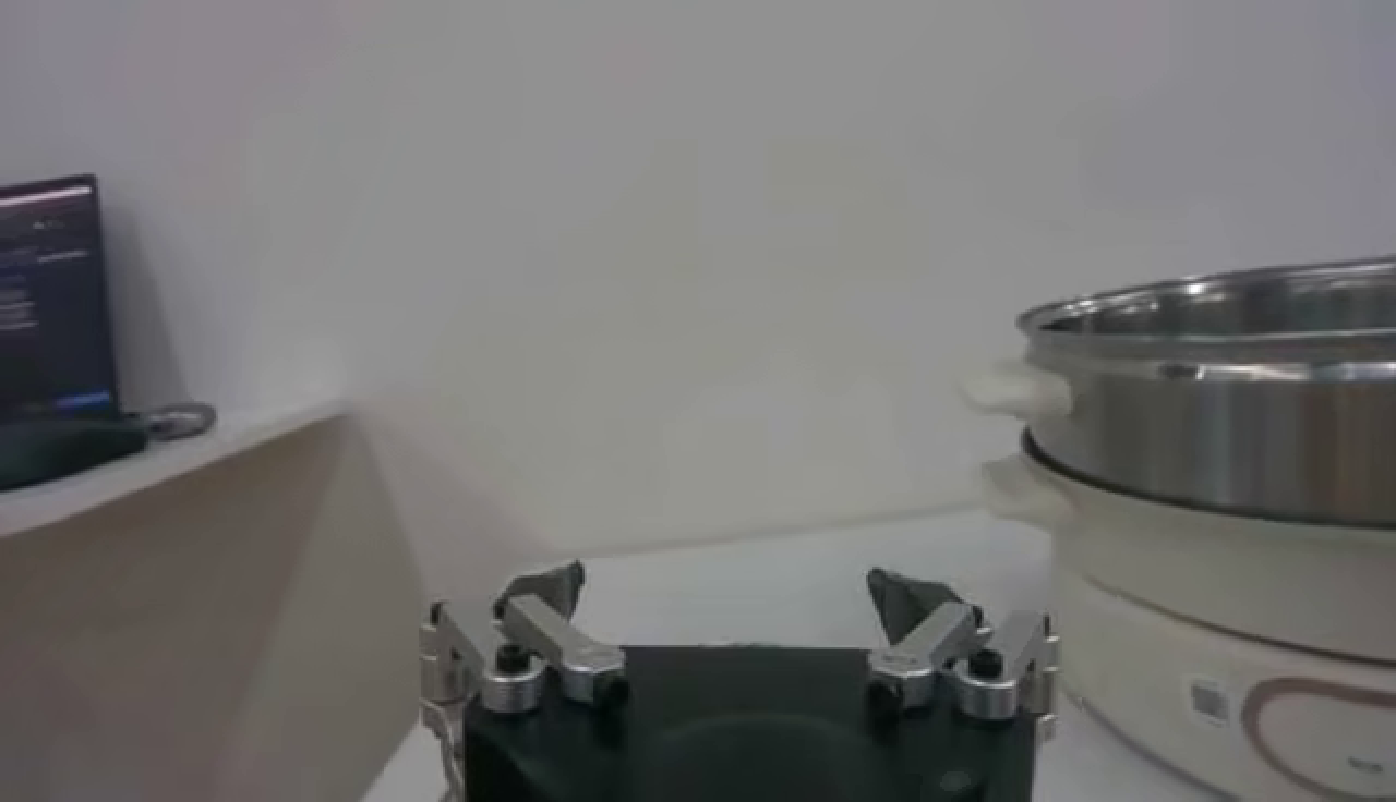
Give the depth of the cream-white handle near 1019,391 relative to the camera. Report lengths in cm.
36.5 centimeters
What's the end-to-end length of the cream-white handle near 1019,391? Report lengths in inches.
2.2 inches
